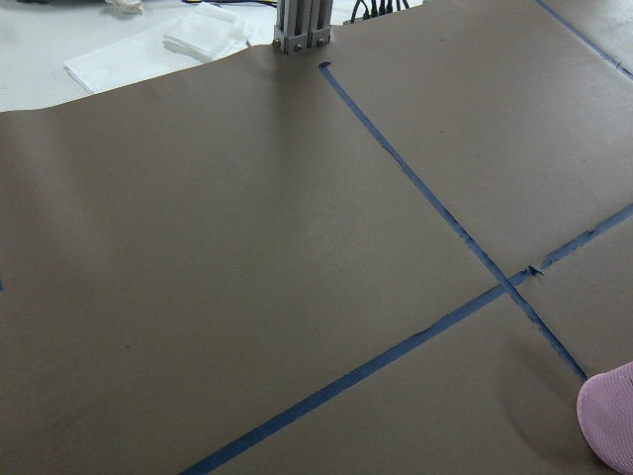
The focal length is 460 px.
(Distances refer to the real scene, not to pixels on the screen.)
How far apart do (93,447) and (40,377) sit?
71 millimetres

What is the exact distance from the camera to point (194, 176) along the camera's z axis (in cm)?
46.5

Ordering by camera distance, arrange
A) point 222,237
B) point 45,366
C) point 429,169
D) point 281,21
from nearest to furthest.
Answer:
point 45,366 < point 222,237 < point 429,169 < point 281,21

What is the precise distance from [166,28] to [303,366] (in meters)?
0.618

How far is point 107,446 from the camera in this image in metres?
0.332

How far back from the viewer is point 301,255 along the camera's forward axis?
1.415 feet

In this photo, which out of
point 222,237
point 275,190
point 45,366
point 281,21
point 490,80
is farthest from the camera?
point 490,80

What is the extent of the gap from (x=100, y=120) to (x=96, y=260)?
17.2 centimetres

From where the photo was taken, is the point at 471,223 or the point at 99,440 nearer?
the point at 99,440

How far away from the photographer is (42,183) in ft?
1.447

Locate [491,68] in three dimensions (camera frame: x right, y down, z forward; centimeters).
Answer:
(23.2, -22.8, 61.2)

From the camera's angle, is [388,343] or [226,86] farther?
[226,86]

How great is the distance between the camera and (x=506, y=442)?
36.3 cm

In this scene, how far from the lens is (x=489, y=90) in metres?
0.587

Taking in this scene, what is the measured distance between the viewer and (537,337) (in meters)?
0.413

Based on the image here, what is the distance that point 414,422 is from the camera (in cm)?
36.4

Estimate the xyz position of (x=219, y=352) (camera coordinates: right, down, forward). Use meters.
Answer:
(-0.080, 0.092, 0.376)

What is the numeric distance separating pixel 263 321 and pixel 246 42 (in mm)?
526

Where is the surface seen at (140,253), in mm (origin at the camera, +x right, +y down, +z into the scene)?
(-158, 12, 414)

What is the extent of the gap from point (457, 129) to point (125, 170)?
372mm

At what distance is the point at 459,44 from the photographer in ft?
2.071

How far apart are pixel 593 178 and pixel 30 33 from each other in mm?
814

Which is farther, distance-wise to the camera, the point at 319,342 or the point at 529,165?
the point at 529,165
